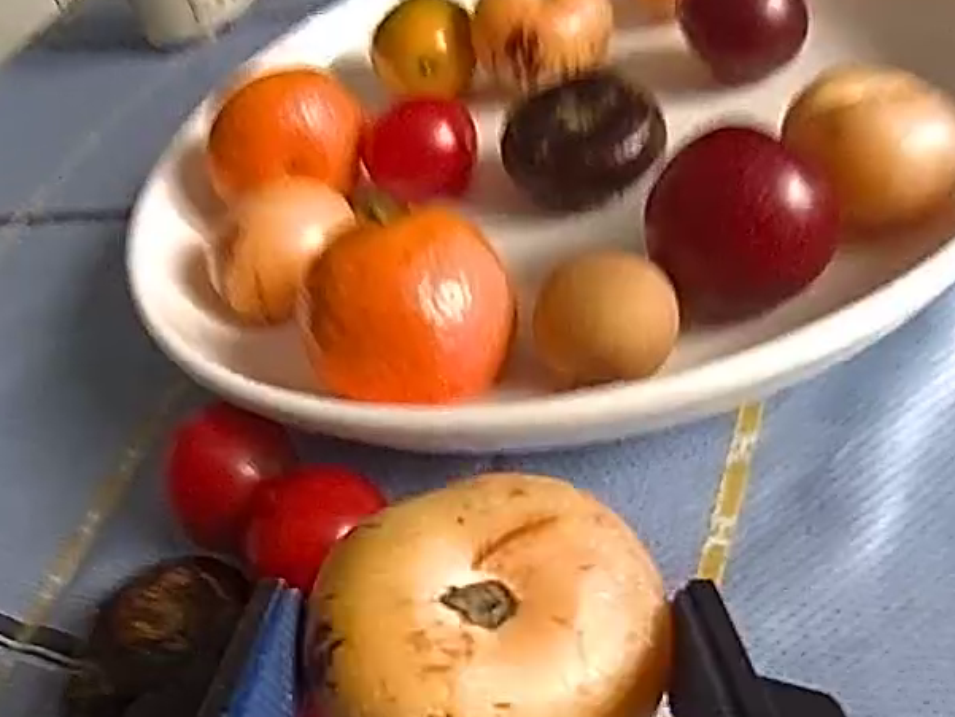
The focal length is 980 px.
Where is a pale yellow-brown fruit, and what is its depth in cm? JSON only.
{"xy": [491, 639], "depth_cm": 10.8}
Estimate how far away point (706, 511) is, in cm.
18.8
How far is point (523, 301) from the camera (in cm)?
23.7
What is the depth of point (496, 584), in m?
0.113
